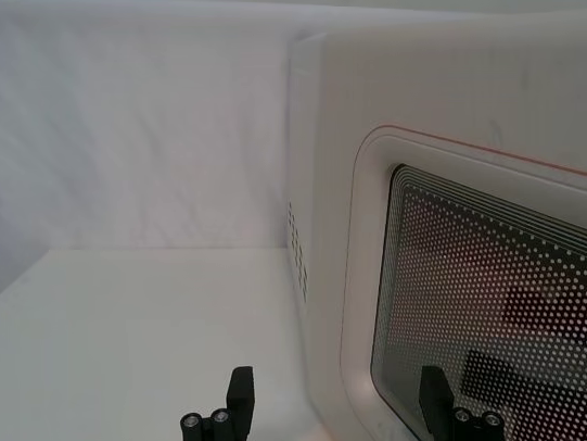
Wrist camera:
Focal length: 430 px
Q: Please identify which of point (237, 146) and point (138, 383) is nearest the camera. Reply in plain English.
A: Point (138, 383), by the look of it.
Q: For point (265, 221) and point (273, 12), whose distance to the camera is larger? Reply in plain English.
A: The farther one is point (265, 221).
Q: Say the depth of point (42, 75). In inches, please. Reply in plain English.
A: 19.1 inches, roughly.
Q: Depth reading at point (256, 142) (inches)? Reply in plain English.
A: Roughly 20.8 inches from the viewpoint.
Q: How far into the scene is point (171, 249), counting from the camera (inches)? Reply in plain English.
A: Depth: 22.2 inches.
